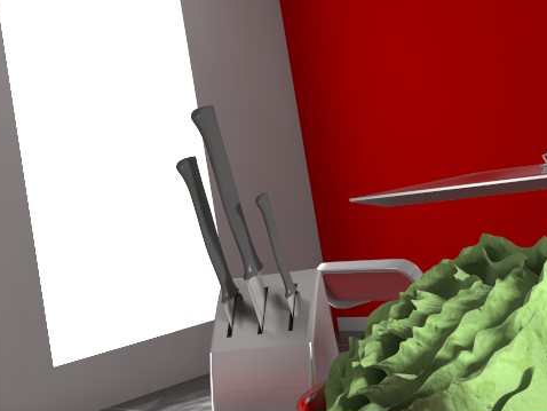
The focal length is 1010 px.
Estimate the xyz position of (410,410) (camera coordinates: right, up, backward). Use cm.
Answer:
(8, -12, -59)

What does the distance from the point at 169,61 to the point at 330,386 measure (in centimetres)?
588

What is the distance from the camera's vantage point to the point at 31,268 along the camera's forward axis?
17.7 feet

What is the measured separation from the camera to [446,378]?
59 centimetres

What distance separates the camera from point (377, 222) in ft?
21.7

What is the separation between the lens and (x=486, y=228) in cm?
603

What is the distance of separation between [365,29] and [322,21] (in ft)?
1.23

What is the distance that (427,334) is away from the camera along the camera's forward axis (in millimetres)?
628

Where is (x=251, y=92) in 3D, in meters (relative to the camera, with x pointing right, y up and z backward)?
(-0.15, 0.75, -6.66)

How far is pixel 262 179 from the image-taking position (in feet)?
21.9

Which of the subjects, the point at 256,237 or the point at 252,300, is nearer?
the point at 252,300

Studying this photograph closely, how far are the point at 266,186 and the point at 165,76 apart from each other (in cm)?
98

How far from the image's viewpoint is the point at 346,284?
2.98 metres

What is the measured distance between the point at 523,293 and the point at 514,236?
544 cm

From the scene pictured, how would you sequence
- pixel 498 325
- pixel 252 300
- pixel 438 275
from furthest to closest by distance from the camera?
pixel 252 300
pixel 438 275
pixel 498 325

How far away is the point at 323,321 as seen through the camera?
33.9 inches

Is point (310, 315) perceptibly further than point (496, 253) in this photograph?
Yes

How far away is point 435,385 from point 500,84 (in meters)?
5.43

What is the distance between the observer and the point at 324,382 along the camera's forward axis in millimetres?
724

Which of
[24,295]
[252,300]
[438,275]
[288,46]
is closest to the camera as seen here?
[438,275]

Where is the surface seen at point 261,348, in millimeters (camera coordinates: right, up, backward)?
(-10, -116, -837)

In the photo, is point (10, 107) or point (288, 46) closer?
point (10, 107)

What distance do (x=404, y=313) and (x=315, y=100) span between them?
20.3 ft
